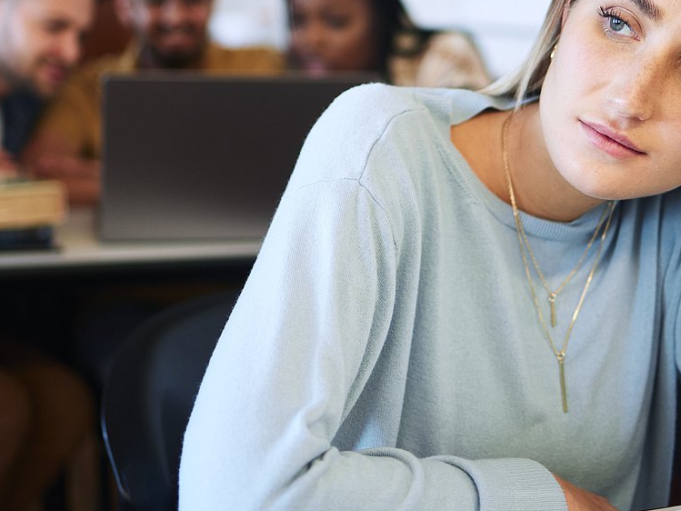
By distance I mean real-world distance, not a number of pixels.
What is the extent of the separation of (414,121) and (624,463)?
17.0 inches

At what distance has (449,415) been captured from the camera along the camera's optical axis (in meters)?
1.06

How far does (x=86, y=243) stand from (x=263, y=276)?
1.11 m

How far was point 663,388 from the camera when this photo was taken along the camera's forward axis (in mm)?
1201

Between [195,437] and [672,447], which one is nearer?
[195,437]

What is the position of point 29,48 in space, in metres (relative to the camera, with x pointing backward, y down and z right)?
(-2.31, -0.44, -0.66)

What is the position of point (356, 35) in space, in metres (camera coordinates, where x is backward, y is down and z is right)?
(-2.71, -0.55, 0.04)

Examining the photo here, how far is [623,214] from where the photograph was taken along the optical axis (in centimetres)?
117

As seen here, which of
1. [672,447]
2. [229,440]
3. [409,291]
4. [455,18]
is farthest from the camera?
[455,18]

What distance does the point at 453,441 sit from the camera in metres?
1.07

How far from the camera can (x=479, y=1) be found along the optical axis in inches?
138

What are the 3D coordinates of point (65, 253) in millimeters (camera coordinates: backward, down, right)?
(-1849, -4, -464)

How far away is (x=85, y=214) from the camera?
2.21 m

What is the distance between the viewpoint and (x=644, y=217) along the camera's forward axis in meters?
1.17

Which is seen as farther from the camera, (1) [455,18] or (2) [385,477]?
(1) [455,18]

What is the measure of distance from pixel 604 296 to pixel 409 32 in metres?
1.71

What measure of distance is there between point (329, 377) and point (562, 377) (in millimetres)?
355

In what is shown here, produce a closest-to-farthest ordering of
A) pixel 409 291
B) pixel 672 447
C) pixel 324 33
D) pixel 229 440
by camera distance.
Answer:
pixel 229 440
pixel 409 291
pixel 672 447
pixel 324 33

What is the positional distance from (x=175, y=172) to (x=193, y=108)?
119 millimetres

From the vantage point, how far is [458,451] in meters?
1.07

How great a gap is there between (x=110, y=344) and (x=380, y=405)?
1.22 metres

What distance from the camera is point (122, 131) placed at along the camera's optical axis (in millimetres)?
1859
